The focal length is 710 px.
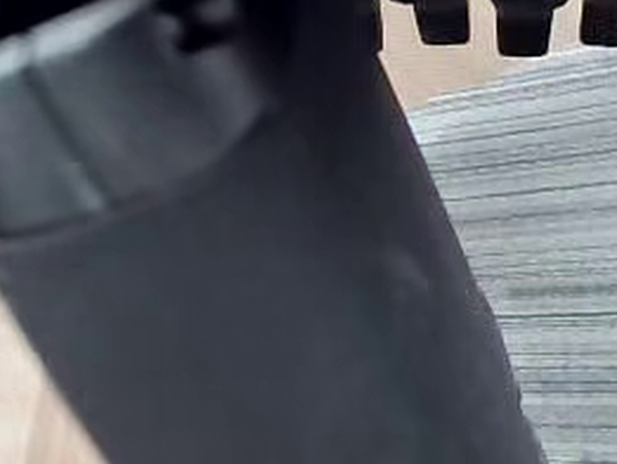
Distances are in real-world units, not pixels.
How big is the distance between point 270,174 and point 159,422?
2.5 centimetres

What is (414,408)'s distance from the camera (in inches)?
2.90

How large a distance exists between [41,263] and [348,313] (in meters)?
0.03

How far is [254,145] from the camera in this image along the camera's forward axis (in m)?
0.06

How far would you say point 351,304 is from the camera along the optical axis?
0.221 feet

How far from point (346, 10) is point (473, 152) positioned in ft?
2.16

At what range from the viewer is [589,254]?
0.61 metres

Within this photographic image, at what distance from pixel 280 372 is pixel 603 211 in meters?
0.60

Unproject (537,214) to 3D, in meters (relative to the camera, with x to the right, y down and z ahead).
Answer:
(0.212, -0.015, 0.647)

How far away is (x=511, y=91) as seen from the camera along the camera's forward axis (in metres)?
0.69

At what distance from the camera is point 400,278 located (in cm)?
7.0

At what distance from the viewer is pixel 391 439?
0.07 meters

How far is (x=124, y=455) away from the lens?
0.240 feet

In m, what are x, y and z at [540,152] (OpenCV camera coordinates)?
(0.219, -0.074, 0.657)

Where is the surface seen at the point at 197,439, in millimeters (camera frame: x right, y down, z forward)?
(-9, 18, 71)

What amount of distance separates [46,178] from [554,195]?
24.96 inches

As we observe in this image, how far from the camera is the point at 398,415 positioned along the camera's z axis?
0.240ft

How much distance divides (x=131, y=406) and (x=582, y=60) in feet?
2.18
